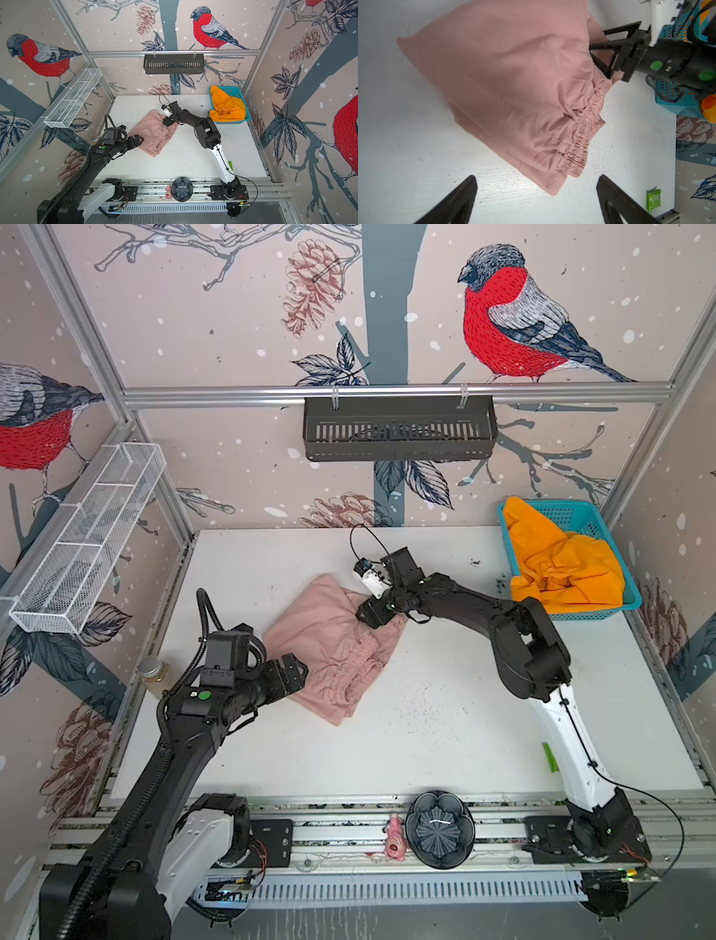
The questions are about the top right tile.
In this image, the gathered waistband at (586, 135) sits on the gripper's right.
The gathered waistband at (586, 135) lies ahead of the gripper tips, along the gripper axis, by 13 cm.
